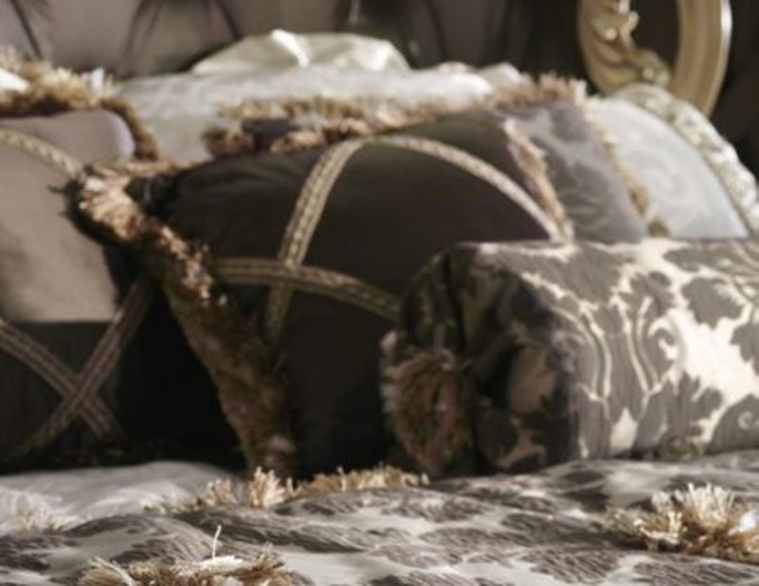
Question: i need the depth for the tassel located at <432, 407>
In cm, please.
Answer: 218.6 centimetres

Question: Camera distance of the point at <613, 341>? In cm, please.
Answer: 215.9 centimetres

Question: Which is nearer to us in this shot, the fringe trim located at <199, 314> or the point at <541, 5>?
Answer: The fringe trim located at <199, 314>

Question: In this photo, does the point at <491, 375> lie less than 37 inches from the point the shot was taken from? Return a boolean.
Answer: False

